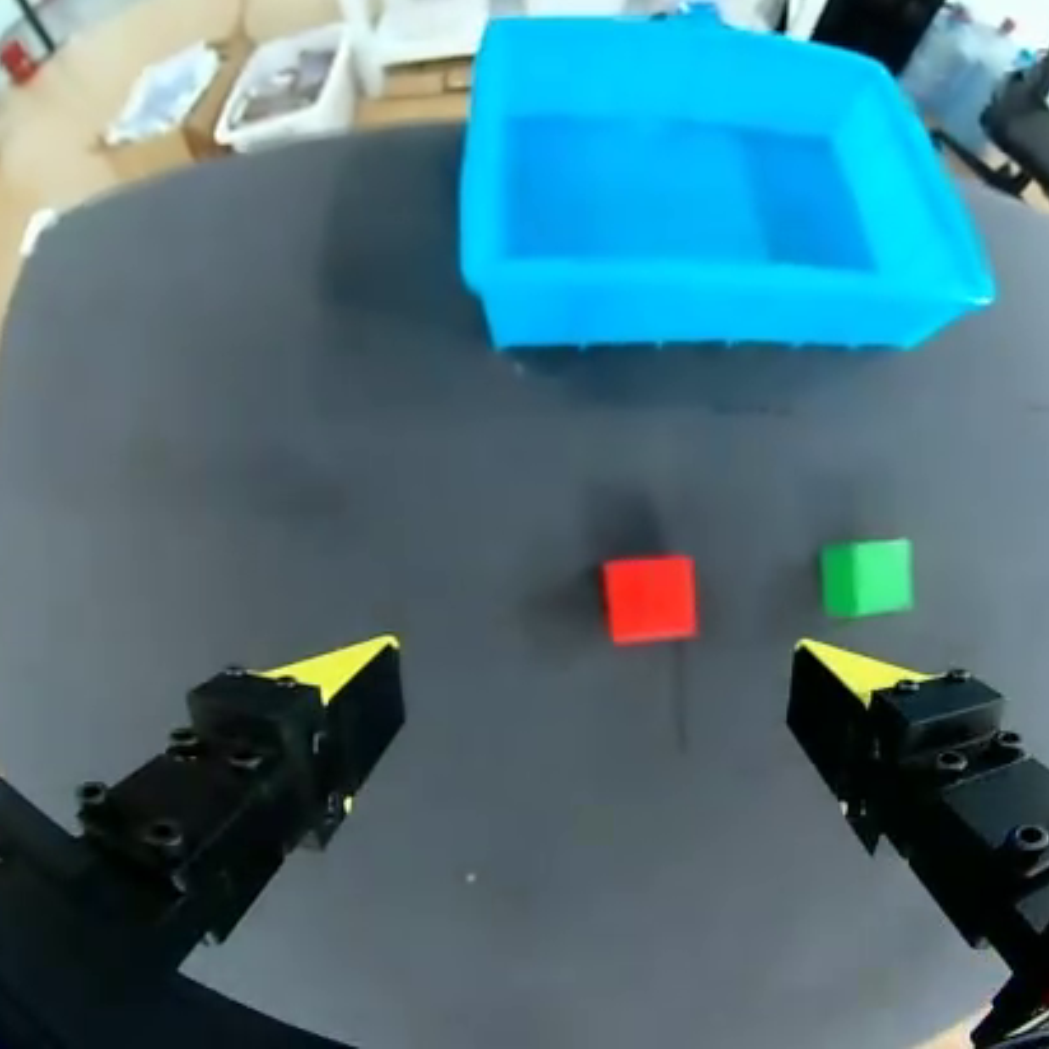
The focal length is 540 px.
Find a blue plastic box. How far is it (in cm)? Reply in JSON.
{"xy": [678, 176], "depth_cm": 26.6}
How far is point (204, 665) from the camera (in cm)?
18.6
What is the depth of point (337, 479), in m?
0.217
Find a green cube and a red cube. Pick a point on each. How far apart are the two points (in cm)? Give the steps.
Green cube: at (864, 576), depth ≈ 19.9 cm
Red cube: at (650, 591), depth ≈ 19.0 cm
Offset across the image ≈ 9.1 cm
Depth offset = 19.9 - 19.0 = 0.9 cm
Total distance = √(offset across the image² + depth offset²) = √(9.1² + 0.9²) = 9.1 cm
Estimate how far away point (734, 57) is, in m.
0.229
